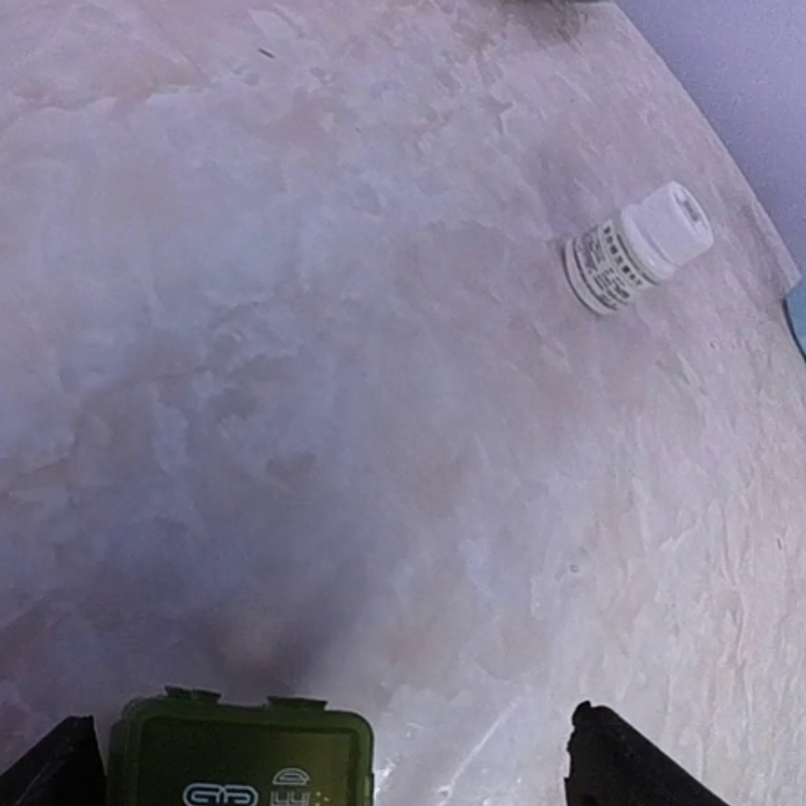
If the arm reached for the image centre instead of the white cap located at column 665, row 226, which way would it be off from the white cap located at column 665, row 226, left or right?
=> left
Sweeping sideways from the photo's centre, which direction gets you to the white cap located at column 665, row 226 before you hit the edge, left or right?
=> right
